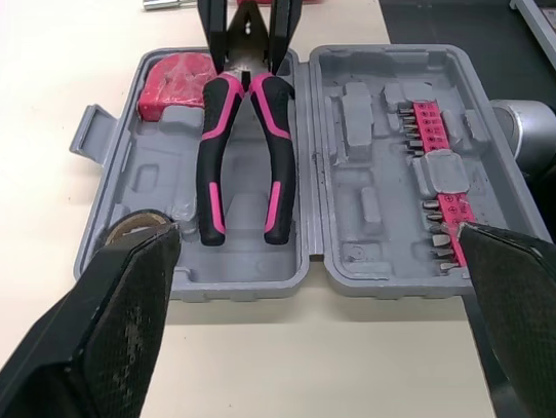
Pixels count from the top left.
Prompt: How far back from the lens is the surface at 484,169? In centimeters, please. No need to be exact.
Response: 24

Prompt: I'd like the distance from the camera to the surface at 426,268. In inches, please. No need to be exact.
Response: 8

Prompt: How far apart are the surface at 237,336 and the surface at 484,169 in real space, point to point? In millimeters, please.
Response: 171

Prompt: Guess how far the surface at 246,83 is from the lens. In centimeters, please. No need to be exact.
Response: 23

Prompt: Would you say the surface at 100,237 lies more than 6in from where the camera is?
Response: yes

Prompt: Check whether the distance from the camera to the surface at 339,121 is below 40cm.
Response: yes

